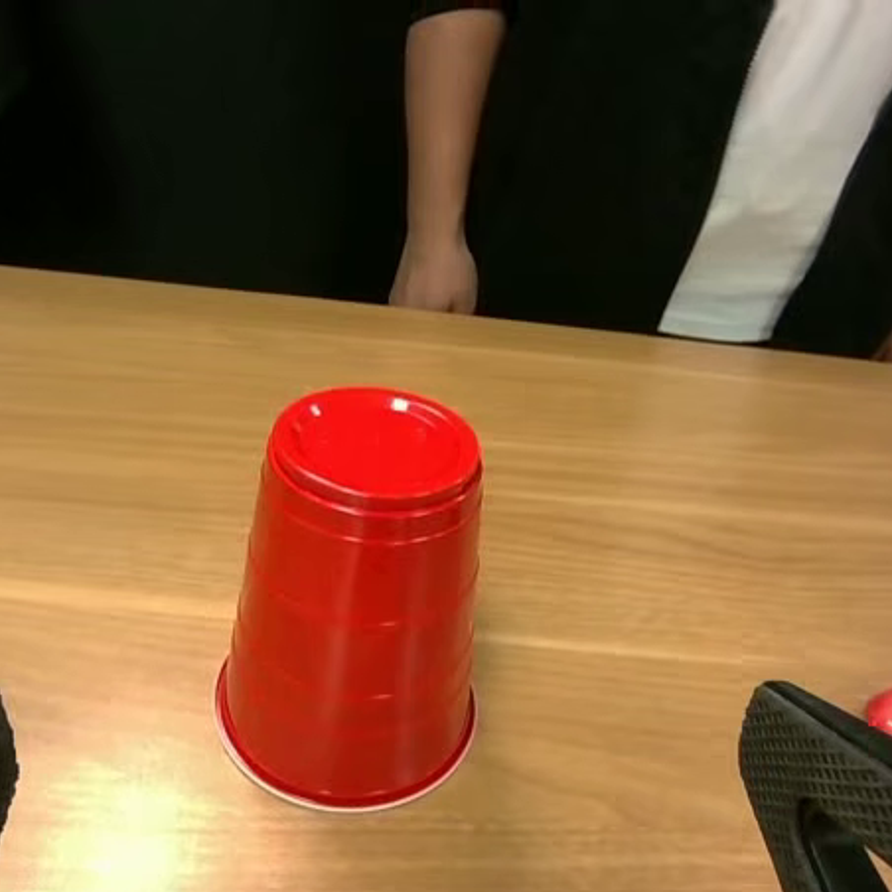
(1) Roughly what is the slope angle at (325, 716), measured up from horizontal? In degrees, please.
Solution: 83
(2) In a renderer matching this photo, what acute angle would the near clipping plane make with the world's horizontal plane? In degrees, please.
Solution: 59
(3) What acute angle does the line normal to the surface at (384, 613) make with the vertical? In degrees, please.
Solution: 82
